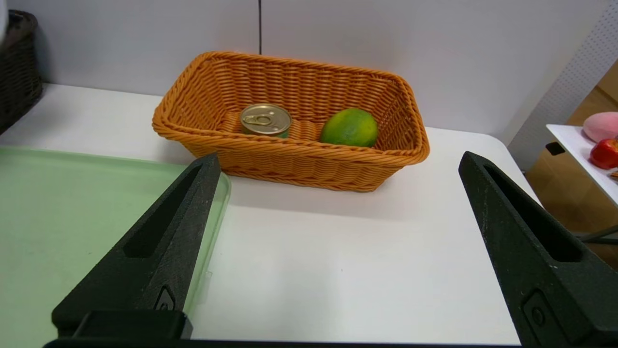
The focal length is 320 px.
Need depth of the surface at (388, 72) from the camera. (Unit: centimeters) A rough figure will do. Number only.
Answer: 45
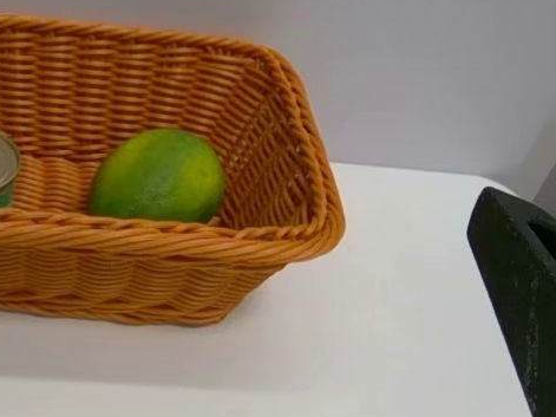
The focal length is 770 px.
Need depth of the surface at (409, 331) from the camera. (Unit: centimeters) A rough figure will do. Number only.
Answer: 47
